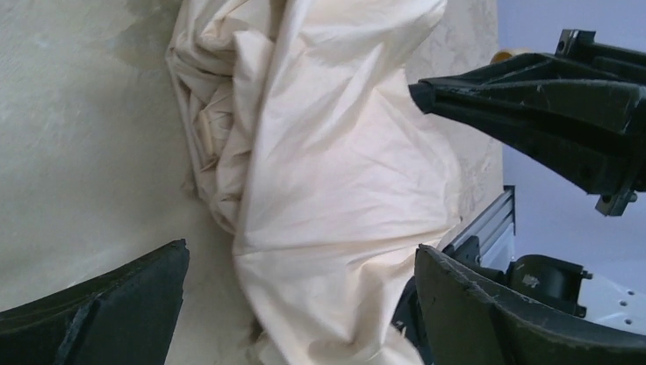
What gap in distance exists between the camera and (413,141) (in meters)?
0.21

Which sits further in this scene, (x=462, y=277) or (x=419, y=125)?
(x=419, y=125)

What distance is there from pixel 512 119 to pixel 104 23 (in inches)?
8.93

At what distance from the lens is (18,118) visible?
0.17 metres

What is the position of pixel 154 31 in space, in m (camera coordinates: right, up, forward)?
(-0.093, 0.083, 0.208)

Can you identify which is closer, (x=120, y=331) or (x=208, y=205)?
(x=120, y=331)

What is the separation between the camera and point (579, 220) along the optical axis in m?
0.65

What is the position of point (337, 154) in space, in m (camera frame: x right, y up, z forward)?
(0.007, 0.014, 0.192)

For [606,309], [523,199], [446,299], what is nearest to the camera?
[446,299]

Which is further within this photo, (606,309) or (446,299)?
(606,309)

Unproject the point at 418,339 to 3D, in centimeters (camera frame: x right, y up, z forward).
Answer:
(10.6, -17.4, 41.4)

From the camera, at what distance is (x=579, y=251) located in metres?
0.66

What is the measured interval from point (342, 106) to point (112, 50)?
121 millimetres

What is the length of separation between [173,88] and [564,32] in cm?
24.4

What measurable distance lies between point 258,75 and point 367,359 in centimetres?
15.0

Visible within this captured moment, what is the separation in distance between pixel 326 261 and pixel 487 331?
0.11 metres

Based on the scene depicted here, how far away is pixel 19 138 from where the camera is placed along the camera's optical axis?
0.17 m

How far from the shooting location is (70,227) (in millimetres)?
181

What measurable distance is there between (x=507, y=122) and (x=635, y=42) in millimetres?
492

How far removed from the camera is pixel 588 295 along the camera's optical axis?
0.39m

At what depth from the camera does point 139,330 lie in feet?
0.34

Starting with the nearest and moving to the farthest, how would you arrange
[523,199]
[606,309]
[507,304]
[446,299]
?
[507,304]
[446,299]
[606,309]
[523,199]

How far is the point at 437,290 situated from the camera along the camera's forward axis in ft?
0.39
